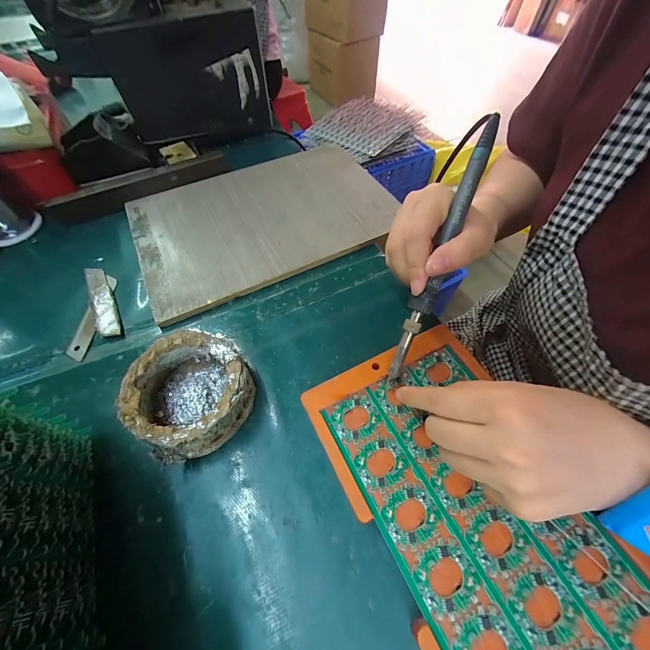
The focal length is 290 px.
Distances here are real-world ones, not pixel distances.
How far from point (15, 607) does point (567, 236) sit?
359 mm

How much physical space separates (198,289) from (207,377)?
93 millimetres

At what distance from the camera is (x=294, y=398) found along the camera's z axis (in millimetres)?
238

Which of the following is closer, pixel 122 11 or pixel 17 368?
pixel 17 368

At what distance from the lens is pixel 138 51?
1.078 ft

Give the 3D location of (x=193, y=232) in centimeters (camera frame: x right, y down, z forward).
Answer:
(-14.9, -10.5, 32.7)

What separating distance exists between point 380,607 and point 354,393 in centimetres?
12.7

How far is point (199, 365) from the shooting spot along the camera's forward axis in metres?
0.251

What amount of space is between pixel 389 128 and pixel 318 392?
1.066 metres

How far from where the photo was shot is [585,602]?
0.526ft

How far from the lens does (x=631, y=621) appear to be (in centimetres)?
15.6

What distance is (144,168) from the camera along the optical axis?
1.173 feet

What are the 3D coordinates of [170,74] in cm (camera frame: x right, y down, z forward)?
(-19.6, -31.8, 36.6)

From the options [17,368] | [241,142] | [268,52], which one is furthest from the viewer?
[268,52]

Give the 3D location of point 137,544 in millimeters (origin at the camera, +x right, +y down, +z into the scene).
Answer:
(-122, 143, 188)

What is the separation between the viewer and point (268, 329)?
27.1cm

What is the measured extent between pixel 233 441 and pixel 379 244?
24.7cm

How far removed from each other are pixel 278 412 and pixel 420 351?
0.128 meters

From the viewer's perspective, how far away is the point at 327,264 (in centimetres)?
31.5

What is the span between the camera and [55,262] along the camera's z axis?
0.320m

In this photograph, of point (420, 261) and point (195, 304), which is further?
point (195, 304)

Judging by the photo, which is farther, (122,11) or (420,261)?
(122,11)

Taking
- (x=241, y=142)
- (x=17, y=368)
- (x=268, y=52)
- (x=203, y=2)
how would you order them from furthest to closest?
(x=268, y=52) → (x=241, y=142) → (x=203, y=2) → (x=17, y=368)
